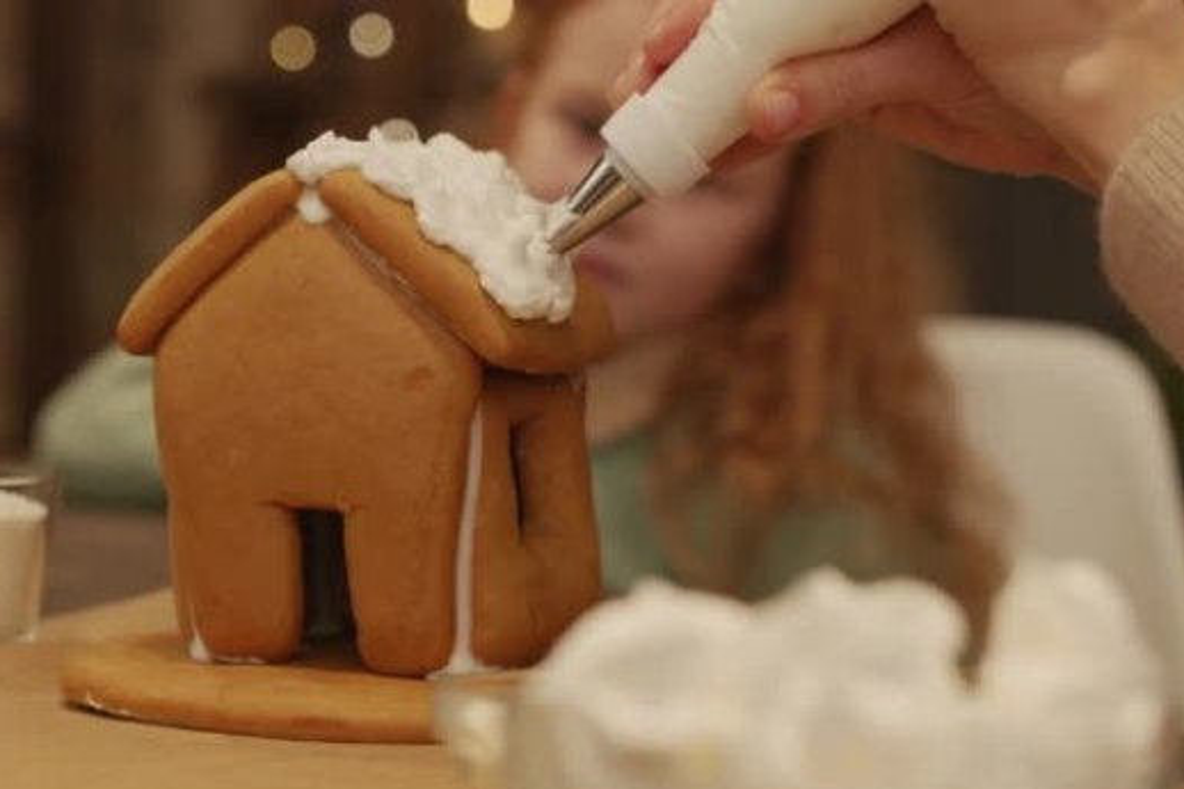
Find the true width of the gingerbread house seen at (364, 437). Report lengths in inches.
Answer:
6.5 inches
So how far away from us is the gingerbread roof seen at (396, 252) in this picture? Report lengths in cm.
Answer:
135.3 centimeters
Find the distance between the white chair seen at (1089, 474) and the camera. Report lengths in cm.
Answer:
236.6 centimeters
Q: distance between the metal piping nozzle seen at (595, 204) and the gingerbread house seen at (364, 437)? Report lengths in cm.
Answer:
10.6 centimeters
